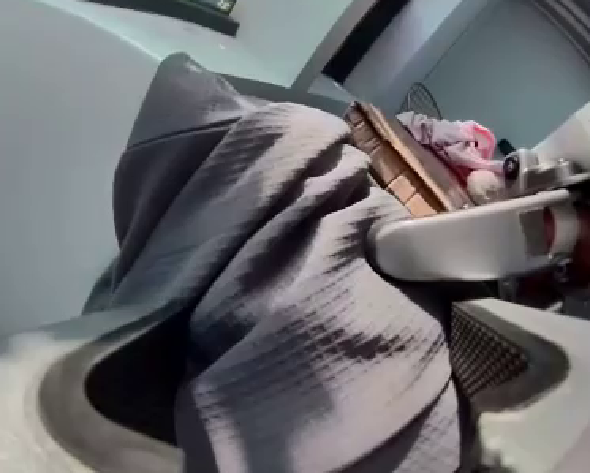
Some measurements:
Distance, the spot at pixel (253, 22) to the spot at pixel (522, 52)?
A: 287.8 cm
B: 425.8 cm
A

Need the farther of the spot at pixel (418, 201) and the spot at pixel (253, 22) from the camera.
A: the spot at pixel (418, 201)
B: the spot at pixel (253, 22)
B

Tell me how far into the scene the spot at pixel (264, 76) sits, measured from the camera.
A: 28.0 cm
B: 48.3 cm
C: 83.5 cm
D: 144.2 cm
B

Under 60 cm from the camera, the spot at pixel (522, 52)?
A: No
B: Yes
A

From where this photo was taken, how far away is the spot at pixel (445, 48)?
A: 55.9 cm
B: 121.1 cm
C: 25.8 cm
B

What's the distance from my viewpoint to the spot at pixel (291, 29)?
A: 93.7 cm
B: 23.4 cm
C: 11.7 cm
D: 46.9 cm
D

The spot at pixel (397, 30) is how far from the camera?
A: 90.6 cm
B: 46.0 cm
A

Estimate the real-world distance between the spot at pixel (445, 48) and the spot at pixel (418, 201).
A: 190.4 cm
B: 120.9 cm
A

